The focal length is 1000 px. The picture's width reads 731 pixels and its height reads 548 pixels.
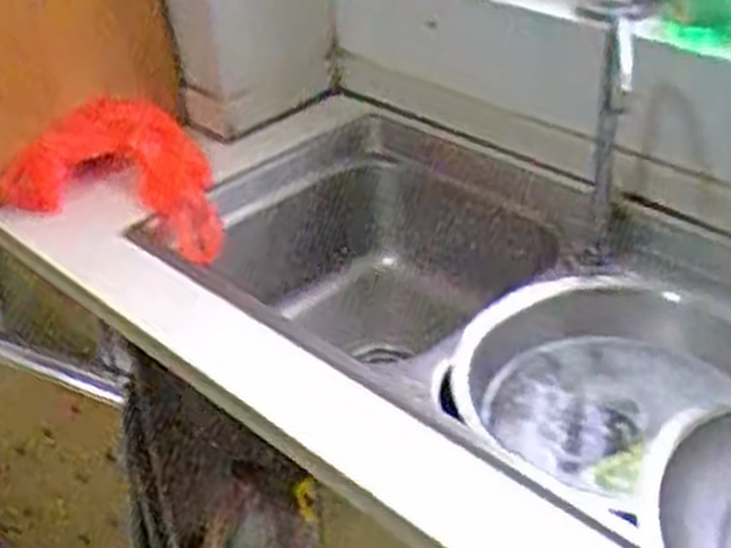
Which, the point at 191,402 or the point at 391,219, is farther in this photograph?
the point at 391,219

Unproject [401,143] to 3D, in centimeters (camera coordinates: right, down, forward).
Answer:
(5.4, -19.9, 151.7)

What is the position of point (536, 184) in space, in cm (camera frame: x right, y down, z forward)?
(24.5, -12.8, 143.7)

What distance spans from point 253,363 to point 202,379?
82 millimetres

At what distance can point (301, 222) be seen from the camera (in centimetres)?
147.1

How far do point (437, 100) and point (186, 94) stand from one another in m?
0.392

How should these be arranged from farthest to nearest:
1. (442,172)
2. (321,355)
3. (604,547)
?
(442,172) → (321,355) → (604,547)

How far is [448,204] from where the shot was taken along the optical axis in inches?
60.50

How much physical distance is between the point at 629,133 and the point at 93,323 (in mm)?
677

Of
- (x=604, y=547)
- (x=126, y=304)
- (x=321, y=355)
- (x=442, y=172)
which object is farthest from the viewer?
(x=442, y=172)

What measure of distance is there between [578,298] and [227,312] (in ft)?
1.262

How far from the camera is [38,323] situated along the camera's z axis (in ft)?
4.255

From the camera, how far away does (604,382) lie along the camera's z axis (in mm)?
1079

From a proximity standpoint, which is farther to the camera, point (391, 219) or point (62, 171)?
point (391, 219)

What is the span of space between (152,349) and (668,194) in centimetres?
62.1

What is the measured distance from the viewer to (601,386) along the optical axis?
1.079m

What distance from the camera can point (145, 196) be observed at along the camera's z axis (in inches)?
50.06

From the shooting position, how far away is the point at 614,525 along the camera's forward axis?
0.801 m

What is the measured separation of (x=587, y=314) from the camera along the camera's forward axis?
1097mm

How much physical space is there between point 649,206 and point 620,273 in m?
0.129

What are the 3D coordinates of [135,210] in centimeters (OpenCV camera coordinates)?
(-29.0, -8.0, 124.5)

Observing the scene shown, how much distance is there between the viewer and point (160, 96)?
1.295 metres
